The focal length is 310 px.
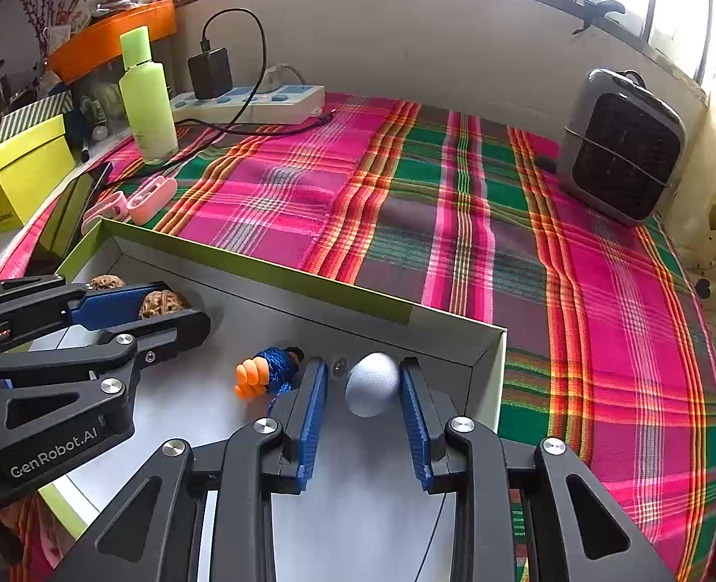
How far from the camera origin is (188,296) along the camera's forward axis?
0.502 ft

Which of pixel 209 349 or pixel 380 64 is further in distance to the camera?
pixel 380 64

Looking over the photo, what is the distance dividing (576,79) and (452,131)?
0.248 m

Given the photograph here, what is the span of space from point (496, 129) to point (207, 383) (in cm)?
38.0

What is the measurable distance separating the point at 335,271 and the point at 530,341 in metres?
0.111

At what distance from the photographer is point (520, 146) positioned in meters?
0.285

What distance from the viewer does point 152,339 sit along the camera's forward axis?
0.329 ft

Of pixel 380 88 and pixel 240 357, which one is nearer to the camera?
pixel 240 357

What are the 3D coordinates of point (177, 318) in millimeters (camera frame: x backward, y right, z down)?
(-113, -76, 11)

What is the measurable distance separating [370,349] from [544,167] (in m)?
0.269

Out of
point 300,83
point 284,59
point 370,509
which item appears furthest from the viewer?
point 284,59

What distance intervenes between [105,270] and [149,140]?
16.1cm

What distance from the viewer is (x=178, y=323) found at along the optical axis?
0.114m

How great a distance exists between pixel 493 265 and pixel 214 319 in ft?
0.520

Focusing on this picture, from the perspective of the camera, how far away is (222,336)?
0.140m

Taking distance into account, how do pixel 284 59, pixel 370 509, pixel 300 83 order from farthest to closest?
pixel 284 59
pixel 300 83
pixel 370 509

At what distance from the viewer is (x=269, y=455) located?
7.0 centimetres

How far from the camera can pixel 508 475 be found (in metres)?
0.062

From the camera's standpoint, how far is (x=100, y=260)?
0.154 metres

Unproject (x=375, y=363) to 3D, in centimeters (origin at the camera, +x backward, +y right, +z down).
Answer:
(-10.9, 0.6, 2.6)

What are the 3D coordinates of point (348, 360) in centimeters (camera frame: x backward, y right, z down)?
(-13.4, -0.4, 3.1)

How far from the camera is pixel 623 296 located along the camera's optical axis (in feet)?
0.527

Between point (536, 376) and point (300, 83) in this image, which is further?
point (300, 83)
